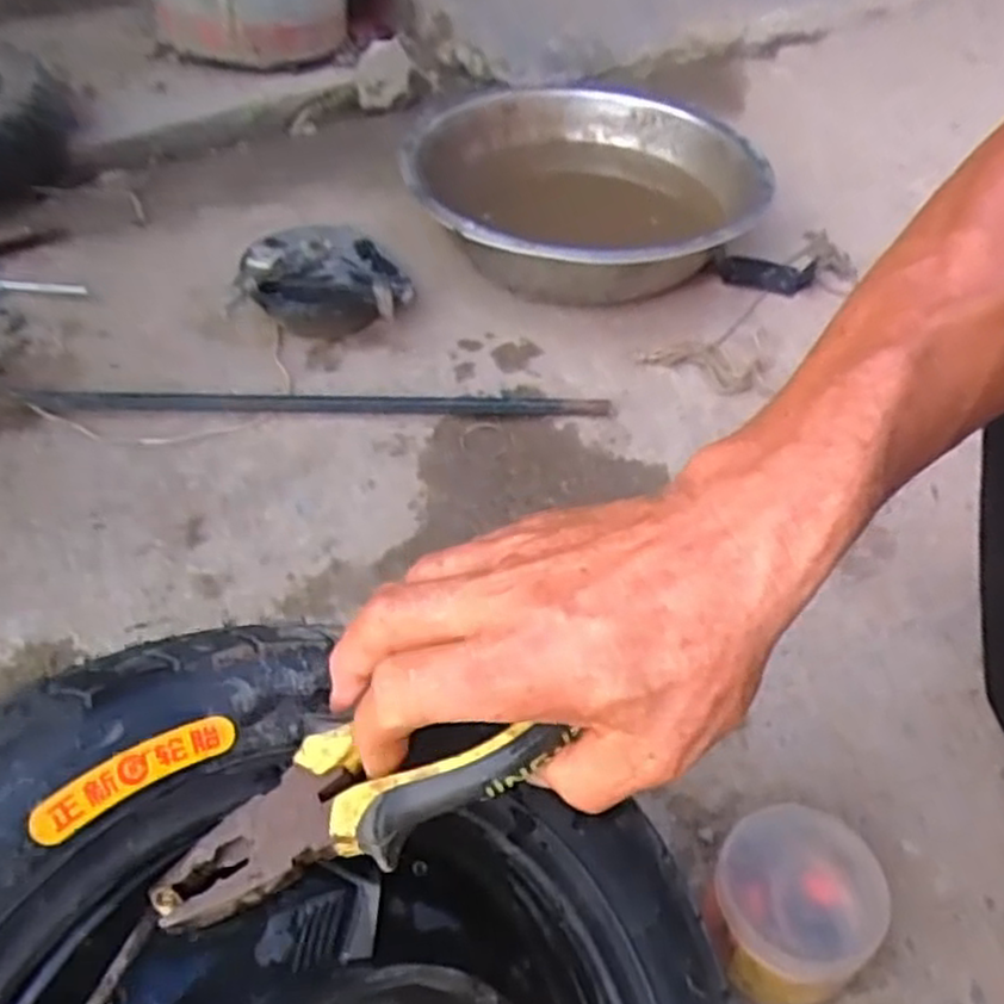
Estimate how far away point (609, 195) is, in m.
0.899
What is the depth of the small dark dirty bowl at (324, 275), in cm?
86.8
